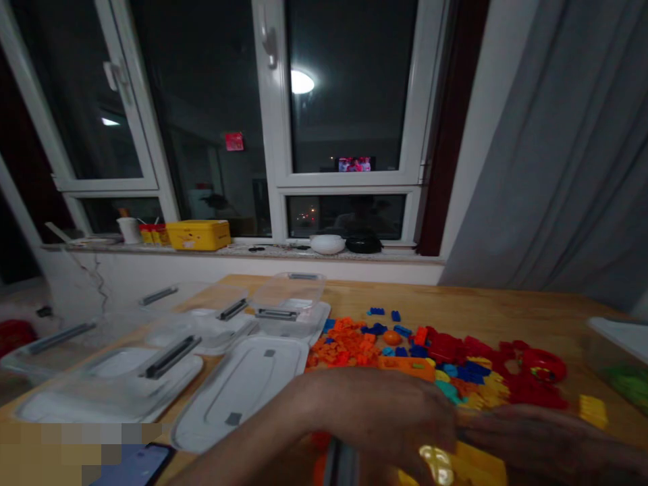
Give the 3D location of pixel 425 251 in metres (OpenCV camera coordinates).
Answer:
(0.376, 0.041, 0.815)

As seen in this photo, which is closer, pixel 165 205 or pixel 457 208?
pixel 457 208

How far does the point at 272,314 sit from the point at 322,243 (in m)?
0.44

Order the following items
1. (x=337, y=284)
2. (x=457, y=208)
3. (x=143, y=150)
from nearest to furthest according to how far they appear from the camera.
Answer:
(x=457, y=208)
(x=337, y=284)
(x=143, y=150)

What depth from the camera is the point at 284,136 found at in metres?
0.85

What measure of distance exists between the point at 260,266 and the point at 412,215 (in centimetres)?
69.9

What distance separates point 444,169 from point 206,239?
0.95 meters

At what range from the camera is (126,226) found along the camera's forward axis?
1005 mm

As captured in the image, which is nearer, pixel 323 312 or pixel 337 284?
pixel 323 312

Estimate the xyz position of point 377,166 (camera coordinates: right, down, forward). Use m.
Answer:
(0.210, -0.404, 0.864)

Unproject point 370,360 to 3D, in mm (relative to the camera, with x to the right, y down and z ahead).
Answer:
(94, 319, 439)

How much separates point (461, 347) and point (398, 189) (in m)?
0.71

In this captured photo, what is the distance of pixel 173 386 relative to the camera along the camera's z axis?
37.1cm

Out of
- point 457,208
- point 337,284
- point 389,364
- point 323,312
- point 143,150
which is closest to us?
point 389,364

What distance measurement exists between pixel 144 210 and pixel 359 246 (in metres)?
1.07

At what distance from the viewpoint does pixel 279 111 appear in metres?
0.82

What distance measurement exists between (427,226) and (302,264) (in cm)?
50.0

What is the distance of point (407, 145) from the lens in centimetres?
81.8

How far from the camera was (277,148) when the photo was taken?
86.5cm

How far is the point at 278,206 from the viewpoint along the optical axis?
3.139 feet

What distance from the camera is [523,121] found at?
1.948 feet

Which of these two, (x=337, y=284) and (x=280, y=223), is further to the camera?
(x=280, y=223)

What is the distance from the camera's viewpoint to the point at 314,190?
3.043 feet
